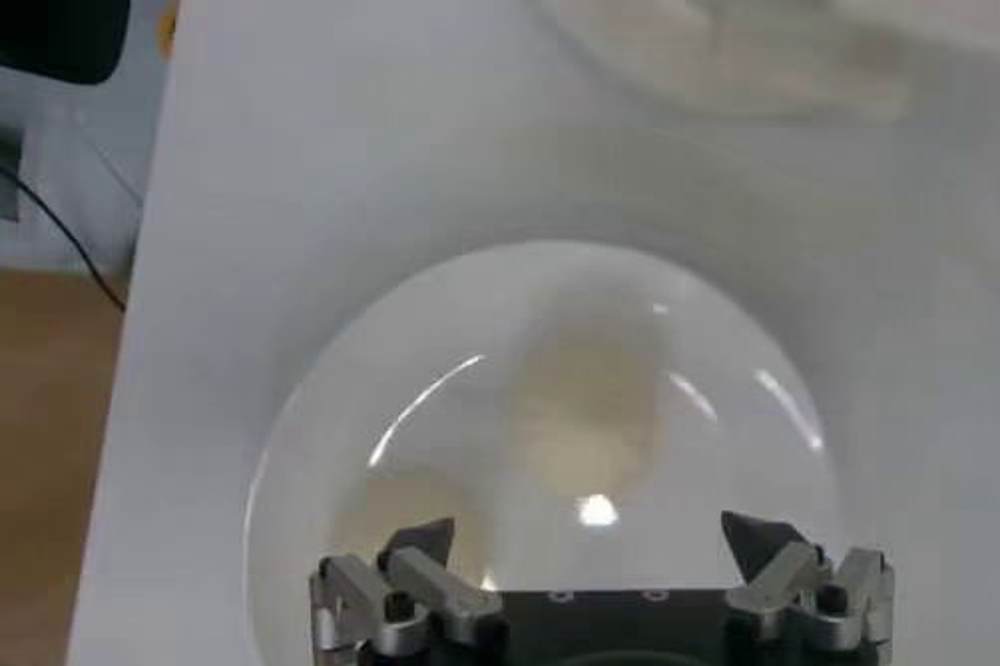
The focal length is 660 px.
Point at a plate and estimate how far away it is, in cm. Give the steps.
Position in the image: (554, 397)
Edges: (246, 547), (784, 353)
Size in pixels = sqrt((784 - 246)^2 + (547 - 353)^2) = 572 px
Actual size: about 28.7 cm
Distance = focal length * actual size / size in pixels = 660 * 28.7 / 572 = 33.1 cm
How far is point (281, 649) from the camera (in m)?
0.321
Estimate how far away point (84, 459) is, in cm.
100.2
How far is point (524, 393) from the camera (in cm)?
34.4
